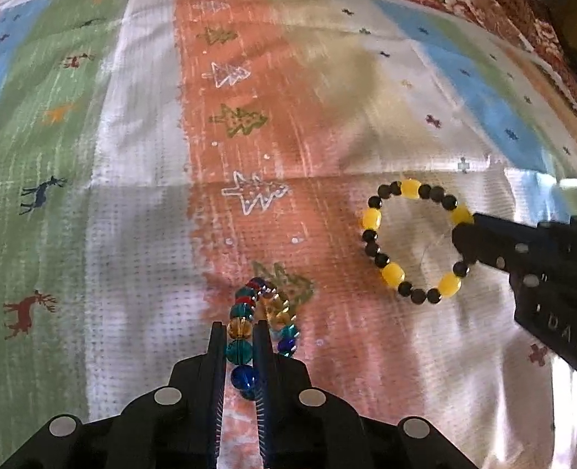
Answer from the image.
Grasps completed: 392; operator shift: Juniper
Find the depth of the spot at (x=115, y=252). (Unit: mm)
168
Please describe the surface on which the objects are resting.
The objects are resting on a striped fabric decorated with small printed figures, including animal and star shapes.
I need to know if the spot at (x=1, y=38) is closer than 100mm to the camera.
No.
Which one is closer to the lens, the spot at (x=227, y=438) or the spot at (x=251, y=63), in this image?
spot at (x=227, y=438)
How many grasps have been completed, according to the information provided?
According to the information provided, 392 grasps have been completed.
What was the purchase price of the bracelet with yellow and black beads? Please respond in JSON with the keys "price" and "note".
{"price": null, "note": "The purchase price cannot be determined from the photo."}
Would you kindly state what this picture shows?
The picture shows two beaded bracelets, one multicoloured and one yellow and black, on a patterned striped cloth, with dark gripper parts visible at the edges.
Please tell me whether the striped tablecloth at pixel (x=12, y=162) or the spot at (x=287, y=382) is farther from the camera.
striped tablecloth at pixel (x=12, y=162)
